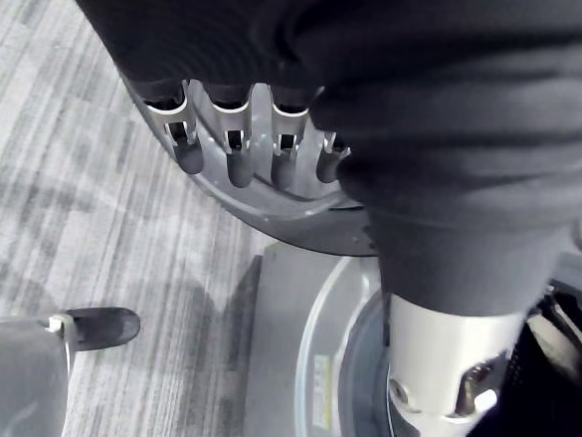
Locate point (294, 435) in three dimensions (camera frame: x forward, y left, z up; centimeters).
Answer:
(47.6, -0.6, -34.7)

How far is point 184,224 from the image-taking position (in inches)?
25.48

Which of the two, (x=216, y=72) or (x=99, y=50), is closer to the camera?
(x=216, y=72)

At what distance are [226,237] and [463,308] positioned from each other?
0.648m

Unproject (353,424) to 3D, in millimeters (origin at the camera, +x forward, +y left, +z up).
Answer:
(368, -78, -256)

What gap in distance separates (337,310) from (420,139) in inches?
16.67

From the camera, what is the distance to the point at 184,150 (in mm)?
163

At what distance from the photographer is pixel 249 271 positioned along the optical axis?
2.252 feet

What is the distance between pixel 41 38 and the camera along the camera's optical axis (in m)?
0.603

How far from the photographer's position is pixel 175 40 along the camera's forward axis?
6.8cm

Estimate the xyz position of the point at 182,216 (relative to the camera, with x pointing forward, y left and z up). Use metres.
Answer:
(0.651, 0.233, 0.003)

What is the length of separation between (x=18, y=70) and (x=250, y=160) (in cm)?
66.4

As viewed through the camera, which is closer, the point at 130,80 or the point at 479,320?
the point at 479,320

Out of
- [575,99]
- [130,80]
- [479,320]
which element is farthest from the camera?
[130,80]

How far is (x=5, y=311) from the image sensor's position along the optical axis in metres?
0.467

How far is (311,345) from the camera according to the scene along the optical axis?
488mm

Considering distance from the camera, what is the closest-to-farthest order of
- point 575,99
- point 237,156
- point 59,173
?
point 575,99, point 237,156, point 59,173

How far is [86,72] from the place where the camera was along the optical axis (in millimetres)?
628

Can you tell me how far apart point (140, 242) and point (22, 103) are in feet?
1.056

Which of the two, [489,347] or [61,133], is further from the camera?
[61,133]

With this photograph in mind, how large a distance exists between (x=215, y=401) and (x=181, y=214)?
0.379m

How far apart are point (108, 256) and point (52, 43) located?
44.4 cm

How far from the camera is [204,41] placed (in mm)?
67
